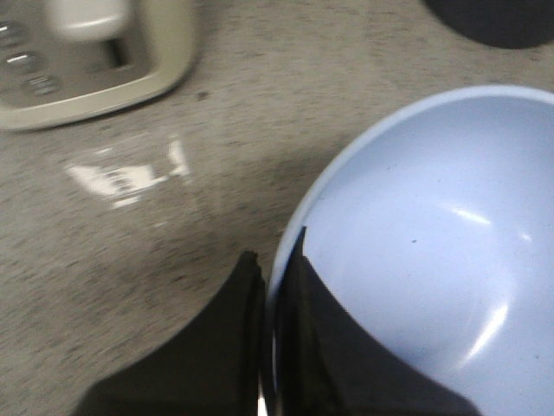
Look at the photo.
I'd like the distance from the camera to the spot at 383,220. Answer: approx. 15.6cm
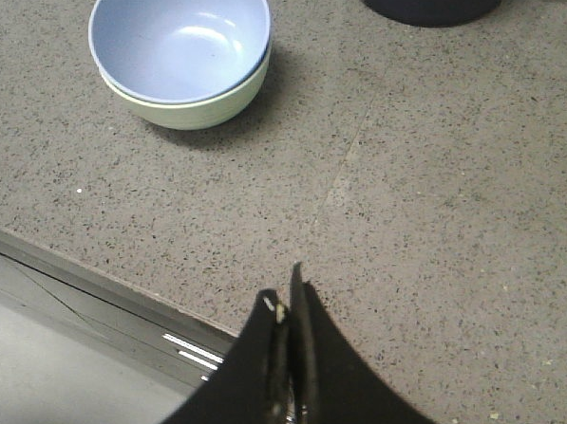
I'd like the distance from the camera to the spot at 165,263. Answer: approx. 32.0cm
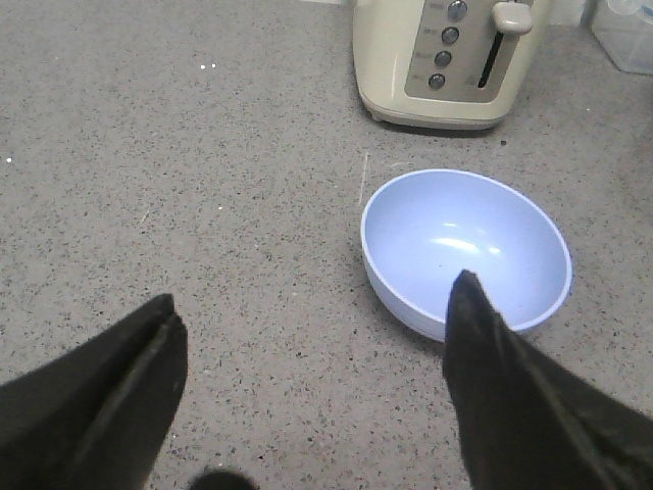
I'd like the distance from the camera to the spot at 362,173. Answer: approx. 44.2cm
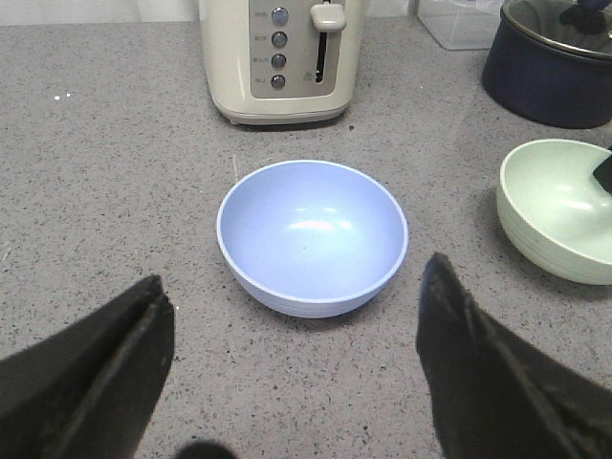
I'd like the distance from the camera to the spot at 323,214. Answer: approx. 38.7cm
